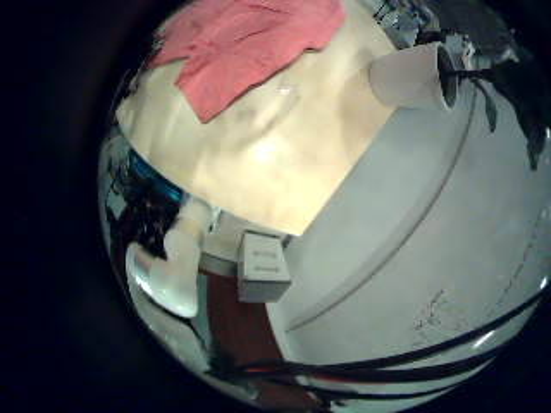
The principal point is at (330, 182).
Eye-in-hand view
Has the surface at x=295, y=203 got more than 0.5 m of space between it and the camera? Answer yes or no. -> no
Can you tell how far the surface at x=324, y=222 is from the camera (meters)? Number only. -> 1.031
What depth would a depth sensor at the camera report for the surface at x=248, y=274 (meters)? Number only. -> 0.718
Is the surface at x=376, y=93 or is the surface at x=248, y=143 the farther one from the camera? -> surface at x=376, y=93
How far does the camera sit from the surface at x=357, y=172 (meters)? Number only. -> 1.005
